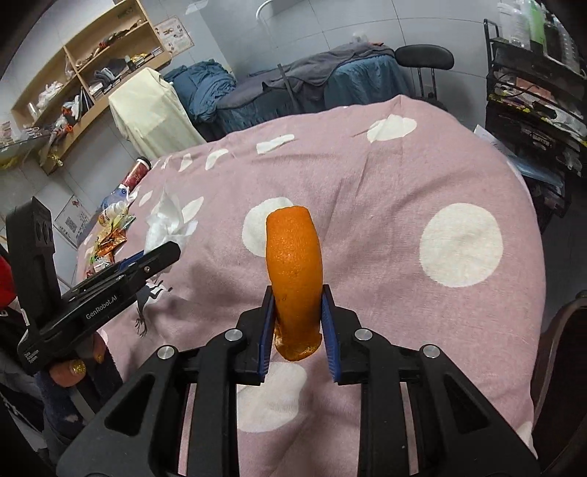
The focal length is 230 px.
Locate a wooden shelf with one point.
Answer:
(81, 73)

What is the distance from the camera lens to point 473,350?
90mm

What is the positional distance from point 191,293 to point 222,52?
316.8 centimetres

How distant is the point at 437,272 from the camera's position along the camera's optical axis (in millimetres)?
135

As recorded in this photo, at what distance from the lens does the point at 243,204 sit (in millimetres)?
285

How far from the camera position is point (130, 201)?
67.1cm

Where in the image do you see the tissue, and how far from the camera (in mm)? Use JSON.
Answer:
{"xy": [165, 224], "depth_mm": 185}

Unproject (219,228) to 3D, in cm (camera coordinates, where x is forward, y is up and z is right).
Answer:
(27.8, 1.0, -10.0)

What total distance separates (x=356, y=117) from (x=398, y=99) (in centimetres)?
8.2

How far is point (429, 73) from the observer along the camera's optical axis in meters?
0.777

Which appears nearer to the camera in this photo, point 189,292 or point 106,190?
point 189,292

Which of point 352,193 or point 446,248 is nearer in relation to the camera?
point 446,248

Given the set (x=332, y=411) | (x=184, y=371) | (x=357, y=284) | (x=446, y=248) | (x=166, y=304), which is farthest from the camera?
(x=166, y=304)

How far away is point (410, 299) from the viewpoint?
141mm

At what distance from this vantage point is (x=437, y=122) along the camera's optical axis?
217mm

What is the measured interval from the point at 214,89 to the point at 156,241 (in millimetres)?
1927

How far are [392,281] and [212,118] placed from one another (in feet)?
6.266

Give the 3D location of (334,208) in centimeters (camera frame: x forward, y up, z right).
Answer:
(22.1, 2.8, 3.6)

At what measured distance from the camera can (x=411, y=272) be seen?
0.150m
